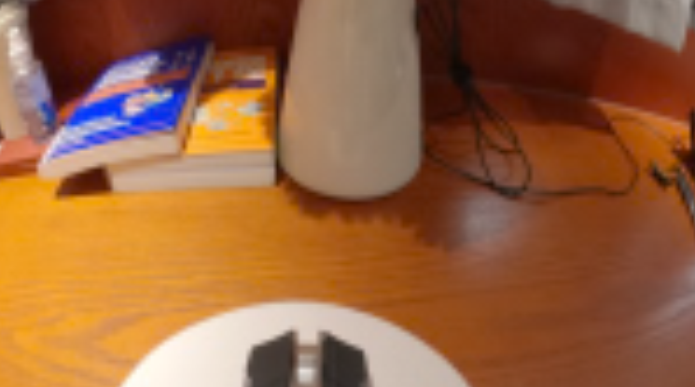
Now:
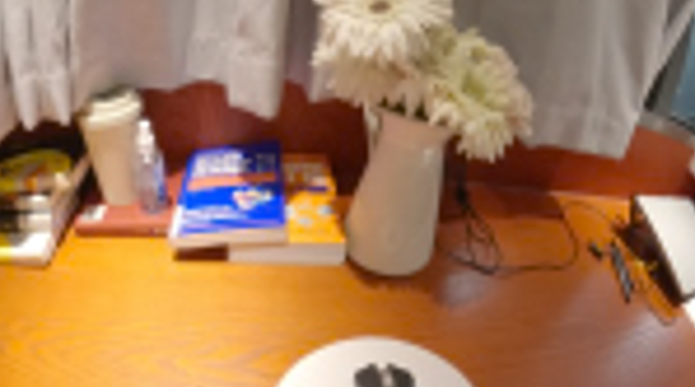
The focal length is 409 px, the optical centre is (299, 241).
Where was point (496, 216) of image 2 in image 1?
[522, 121]
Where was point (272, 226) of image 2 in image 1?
[157, 131]
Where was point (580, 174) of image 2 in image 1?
[625, 86]
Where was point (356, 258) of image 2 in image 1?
[292, 173]
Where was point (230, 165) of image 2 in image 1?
[140, 70]
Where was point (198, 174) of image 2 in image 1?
[99, 87]
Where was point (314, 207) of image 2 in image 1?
[238, 105]
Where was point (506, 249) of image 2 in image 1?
[538, 164]
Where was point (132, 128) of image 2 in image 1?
[4, 41]
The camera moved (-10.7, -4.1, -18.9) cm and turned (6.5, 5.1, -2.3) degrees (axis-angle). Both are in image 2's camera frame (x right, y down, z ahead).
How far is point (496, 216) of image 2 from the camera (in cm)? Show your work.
Same point in image 1: (522, 121)
Lens distortion: too large to triangulate
Depth ≈ 65.3 cm
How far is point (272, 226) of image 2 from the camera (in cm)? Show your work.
Same point in image 1: (157, 131)
Lens distortion: too large to triangulate
Depth ≈ 49.4 cm
